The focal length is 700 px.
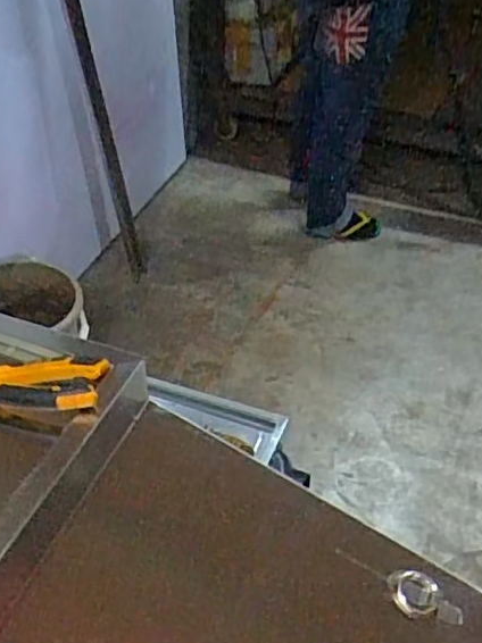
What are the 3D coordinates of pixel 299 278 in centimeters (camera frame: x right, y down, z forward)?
(16.8, -12.0, 210.0)

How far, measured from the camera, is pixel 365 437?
1.749m

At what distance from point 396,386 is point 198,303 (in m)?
0.586

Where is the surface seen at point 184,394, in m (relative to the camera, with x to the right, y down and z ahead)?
(-0.103, 0.135, 1.273)

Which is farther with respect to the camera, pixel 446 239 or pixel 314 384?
pixel 446 239

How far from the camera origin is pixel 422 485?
1.664 metres

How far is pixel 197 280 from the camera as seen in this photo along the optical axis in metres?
2.110

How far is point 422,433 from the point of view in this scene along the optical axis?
70.05 inches

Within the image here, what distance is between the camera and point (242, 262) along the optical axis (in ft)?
6.826

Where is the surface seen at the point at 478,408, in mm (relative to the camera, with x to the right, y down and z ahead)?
(607, 228, 1848)

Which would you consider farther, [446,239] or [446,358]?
[446,239]

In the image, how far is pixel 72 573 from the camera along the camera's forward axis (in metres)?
0.537

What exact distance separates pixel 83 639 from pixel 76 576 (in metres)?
0.051

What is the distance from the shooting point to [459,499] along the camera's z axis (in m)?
1.642

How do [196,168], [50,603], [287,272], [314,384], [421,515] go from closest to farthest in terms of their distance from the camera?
1. [50,603]
2. [421,515]
3. [314,384]
4. [287,272]
5. [196,168]

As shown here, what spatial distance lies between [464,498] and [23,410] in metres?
1.358

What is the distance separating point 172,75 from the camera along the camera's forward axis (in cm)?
208.4

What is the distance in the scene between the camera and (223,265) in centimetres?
209.6

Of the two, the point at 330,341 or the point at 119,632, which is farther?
the point at 330,341

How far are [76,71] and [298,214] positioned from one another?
1.000 m

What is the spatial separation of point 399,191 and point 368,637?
6.283ft

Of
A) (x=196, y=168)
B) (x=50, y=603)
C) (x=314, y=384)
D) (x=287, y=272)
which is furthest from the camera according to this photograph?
(x=196, y=168)

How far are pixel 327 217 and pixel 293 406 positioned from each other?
99.3 centimetres
